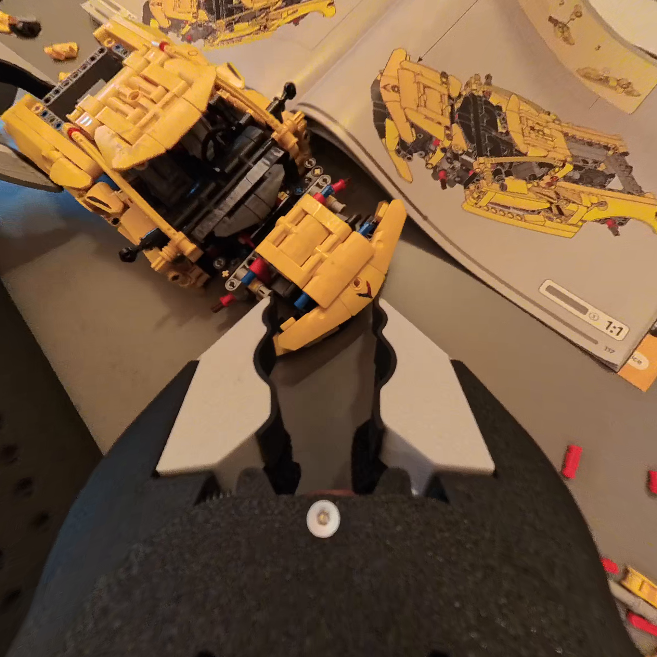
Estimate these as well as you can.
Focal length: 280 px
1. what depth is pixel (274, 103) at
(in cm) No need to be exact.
15 centimetres
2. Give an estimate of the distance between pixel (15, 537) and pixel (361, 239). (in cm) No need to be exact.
23 centimetres
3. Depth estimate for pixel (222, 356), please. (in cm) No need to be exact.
9 centimetres
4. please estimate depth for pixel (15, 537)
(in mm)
139 millimetres
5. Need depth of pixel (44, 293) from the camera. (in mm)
196 millimetres
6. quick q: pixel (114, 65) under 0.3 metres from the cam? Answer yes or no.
yes
